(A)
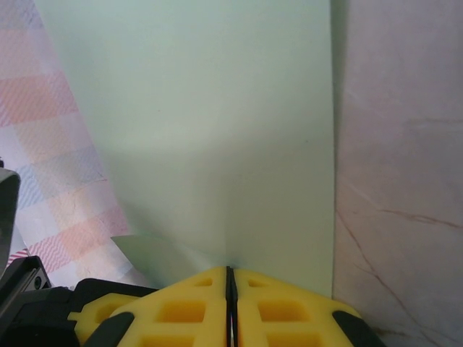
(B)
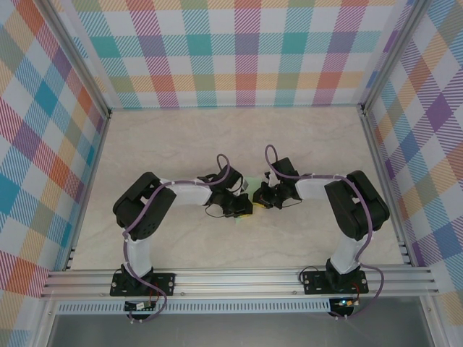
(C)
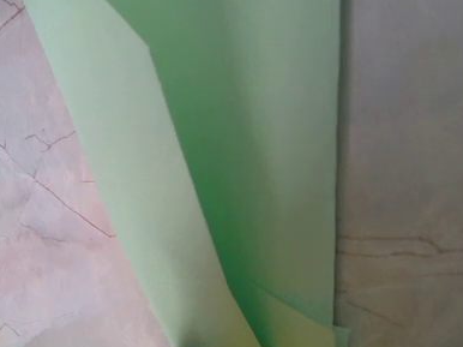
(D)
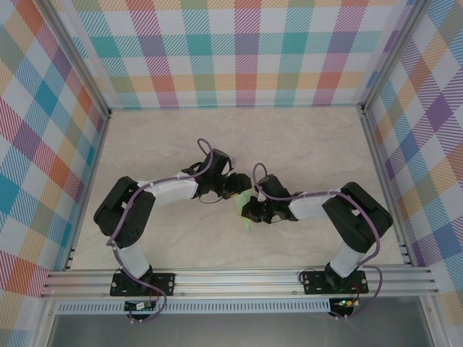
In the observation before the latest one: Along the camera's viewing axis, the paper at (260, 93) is 6.3 centimetres out.
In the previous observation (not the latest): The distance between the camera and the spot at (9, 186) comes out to 12.6 centimetres.
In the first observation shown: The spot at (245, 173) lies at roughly 7.2 centimetres from the camera.
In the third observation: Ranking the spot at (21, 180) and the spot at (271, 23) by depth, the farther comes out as the spot at (21, 180).
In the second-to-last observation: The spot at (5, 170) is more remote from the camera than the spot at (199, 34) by 5.8 centimetres.
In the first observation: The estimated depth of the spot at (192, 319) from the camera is 7.1 centimetres.
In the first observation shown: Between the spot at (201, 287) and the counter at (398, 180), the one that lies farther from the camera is the spot at (201, 287).
